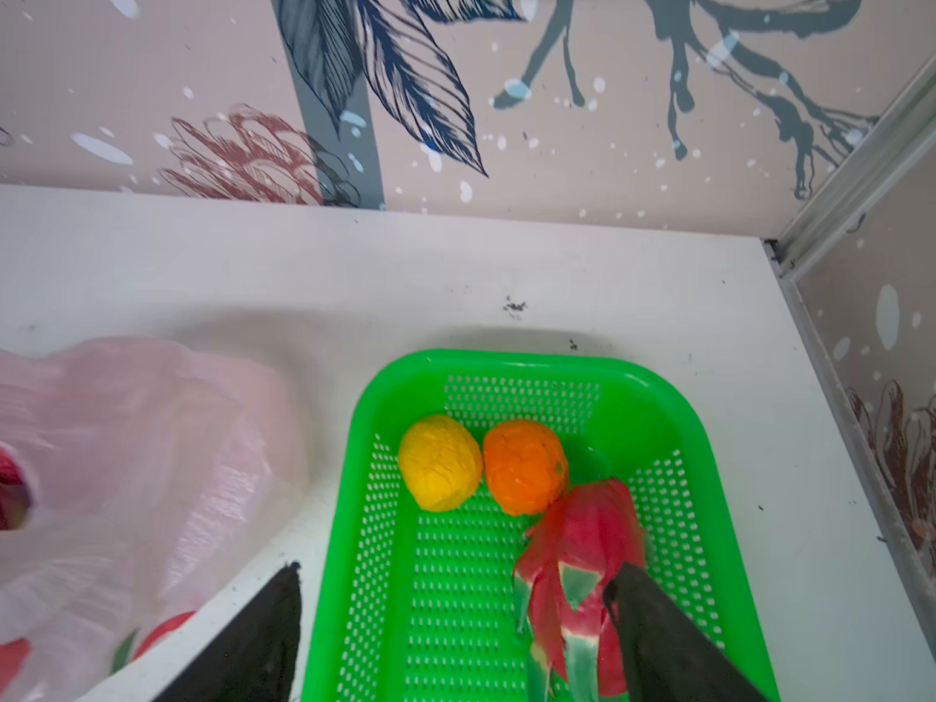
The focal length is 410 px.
the lemon at [440, 455] grip opening	6 centimetres
more remote of the lemon at [440, 455] and the dragon fruit at [585, 536]	the lemon
Euclidean the dragon fruit at [585, 536]–the lemon at [440, 455]	12 centimetres
